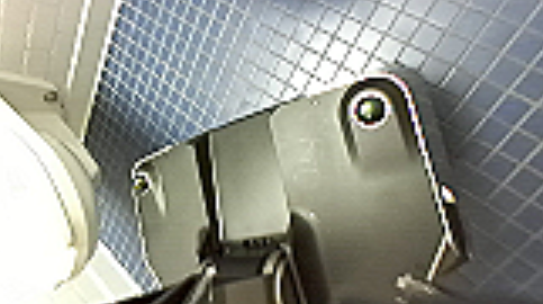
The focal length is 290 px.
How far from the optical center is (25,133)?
708 millimetres

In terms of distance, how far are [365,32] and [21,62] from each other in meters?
1.065

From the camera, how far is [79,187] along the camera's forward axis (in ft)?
2.223

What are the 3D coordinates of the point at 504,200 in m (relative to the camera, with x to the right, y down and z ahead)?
(0.469, 0.099, 0.610)

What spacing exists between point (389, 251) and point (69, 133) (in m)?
1.110

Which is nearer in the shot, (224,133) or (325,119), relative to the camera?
(325,119)

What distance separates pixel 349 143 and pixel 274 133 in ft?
0.458

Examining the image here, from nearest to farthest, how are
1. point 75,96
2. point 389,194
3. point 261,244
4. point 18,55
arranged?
1. point 389,194
2. point 261,244
3. point 18,55
4. point 75,96

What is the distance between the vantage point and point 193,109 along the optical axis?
976mm

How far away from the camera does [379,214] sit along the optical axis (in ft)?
1.447

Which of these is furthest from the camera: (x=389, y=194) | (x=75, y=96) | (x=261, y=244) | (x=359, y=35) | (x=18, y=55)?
(x=75, y=96)

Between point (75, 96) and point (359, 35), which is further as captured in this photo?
point (75, 96)

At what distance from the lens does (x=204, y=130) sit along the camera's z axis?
0.963 metres

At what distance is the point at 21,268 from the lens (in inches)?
29.70

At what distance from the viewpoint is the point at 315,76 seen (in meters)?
0.774

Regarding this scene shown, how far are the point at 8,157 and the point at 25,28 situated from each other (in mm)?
450

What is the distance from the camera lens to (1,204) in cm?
77.4

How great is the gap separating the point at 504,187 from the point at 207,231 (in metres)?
0.606

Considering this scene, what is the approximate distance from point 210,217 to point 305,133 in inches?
10.78

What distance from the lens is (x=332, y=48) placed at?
745 millimetres

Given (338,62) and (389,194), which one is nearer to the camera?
(389,194)

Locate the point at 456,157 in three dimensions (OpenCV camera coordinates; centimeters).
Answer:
(39.5, 1.1, 64.4)

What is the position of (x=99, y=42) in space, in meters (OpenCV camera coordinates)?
(-0.669, -0.427, 1.121)
